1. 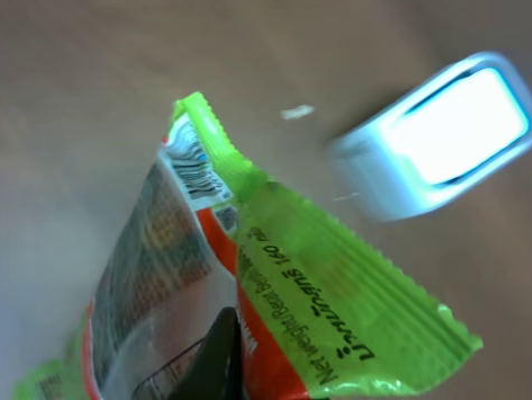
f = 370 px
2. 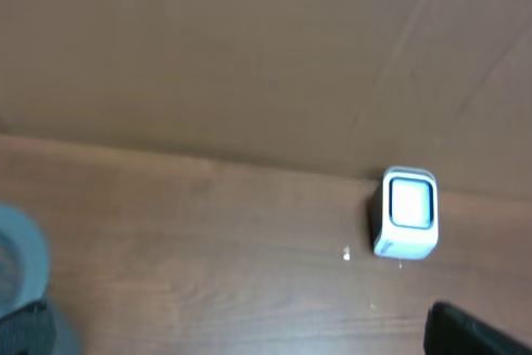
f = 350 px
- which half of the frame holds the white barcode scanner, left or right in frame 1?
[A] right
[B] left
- [A]
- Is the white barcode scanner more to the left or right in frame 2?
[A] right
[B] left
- [A]
